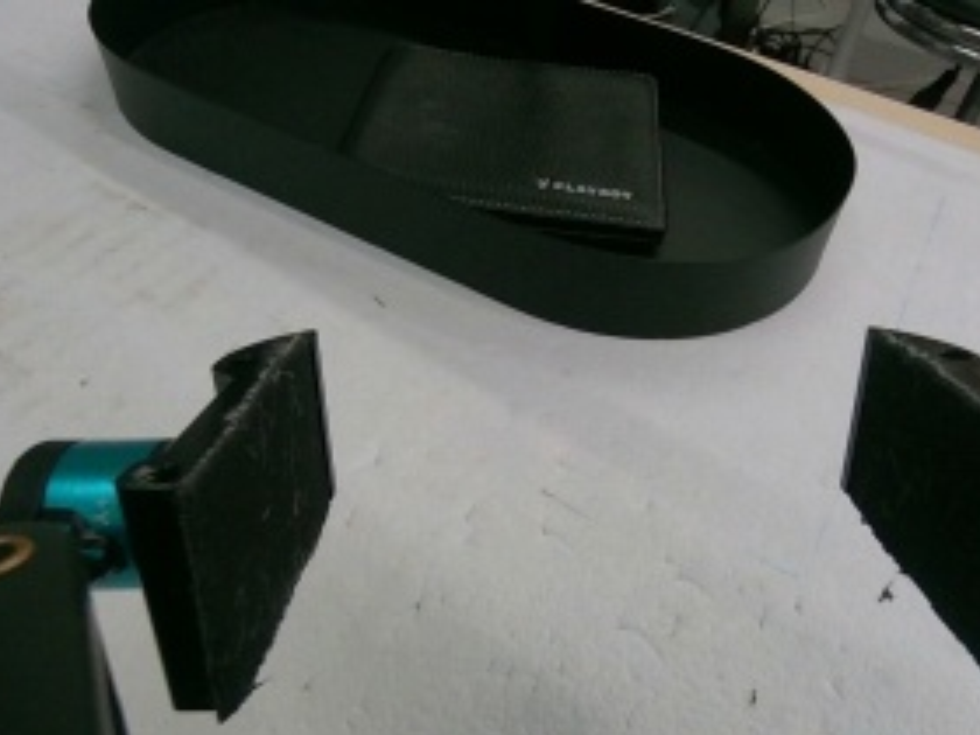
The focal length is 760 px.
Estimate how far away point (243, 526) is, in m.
0.083
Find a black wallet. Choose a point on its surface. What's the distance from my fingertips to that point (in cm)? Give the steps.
Where the fingertips would meet: at (587, 463), depth ≈ 11.2 cm
Black wallet: at (526, 134), depth ≈ 27.2 cm
Ahead = object depth - fingertip depth = 27.2 - 11.2 = 16.0 cm
Right of the fingertips ≈ -0.9 cm
Down from the fingertips ≈ -10.8 cm
Straight-line distance = √(ahead² + right² + down²) = √(16.0² + (-0.9)² + (-10.8)²) = 19.3 cm
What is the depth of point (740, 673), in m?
0.164
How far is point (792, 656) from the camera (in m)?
0.168
